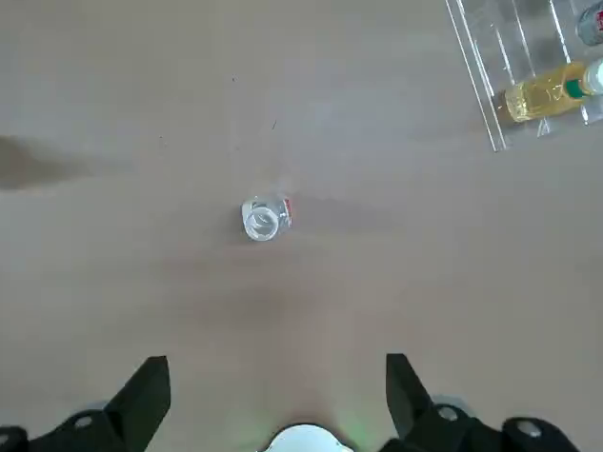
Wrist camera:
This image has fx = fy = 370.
How far do you reckon the point at (481, 21) is from the point at (285, 109), in centimeters? Tell me briefly.
Roughly 35.0 centimeters.
Distance of the point at (574, 92) from the lens, in centimeters? Tell me briefly.
The point at (574, 92) sits about 48.4 centimeters away.
What distance separates the point at (130, 416) from the camera, in centimeters? Tell me briefly.
About 10.8 centimeters from the camera.
